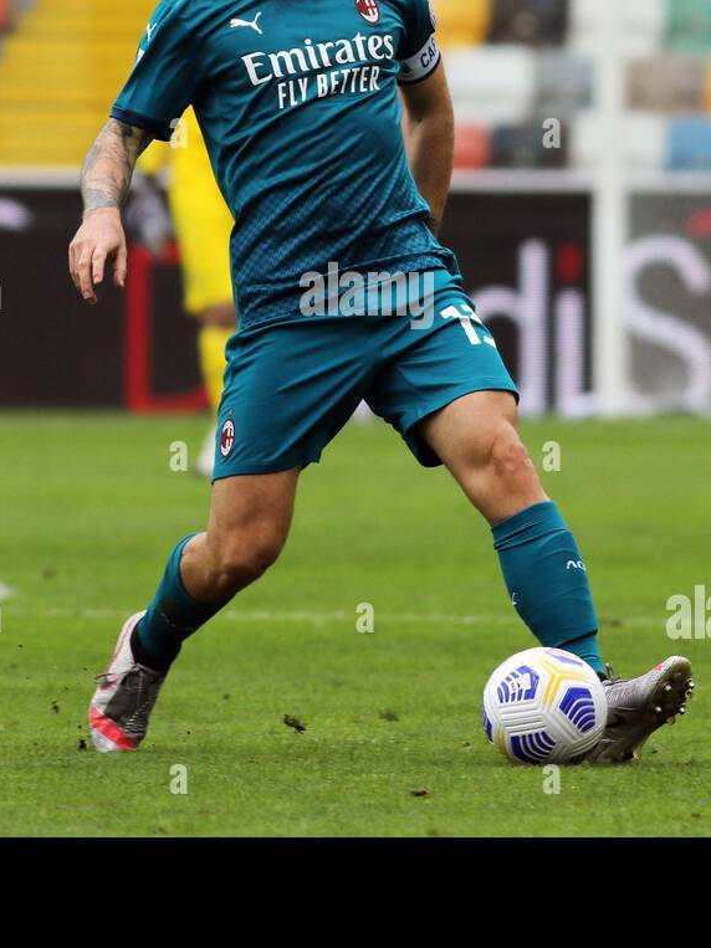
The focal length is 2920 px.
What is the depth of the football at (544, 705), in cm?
573.0
